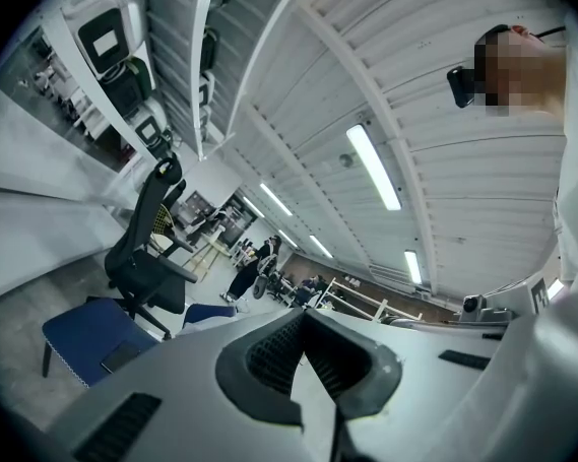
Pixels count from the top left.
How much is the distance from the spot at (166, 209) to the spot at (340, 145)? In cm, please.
244.8 cm.
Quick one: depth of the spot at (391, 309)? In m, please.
3.123 m.
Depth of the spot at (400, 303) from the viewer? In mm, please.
3300 mm.
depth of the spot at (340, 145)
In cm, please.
200.4 cm.
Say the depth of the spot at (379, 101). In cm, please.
106.1 cm.
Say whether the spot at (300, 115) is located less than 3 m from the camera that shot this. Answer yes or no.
Yes.
